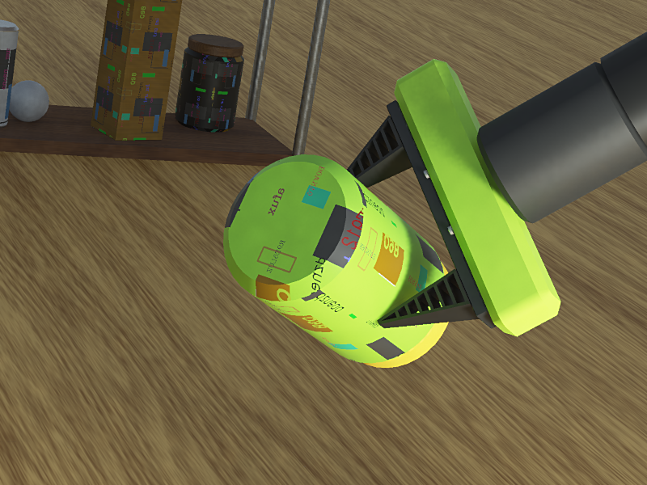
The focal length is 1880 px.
Q1. At what distance from the camera does pixel [447, 73] appear?
A1. 3.1 ft

Q2. how about pixel [393, 301], is it farther than 2 ft from the camera
A2. yes

Q3. I'd like the distance from the camera to the jar at pixel [331, 259].
A3. 2.8 ft

Q4. I need to know: is pixel [594, 303] nearer the camera than pixel [247, 377] is?
A4. no

Q5. Depth of pixel [613, 171] from the viewer?
A5. 2.9 ft

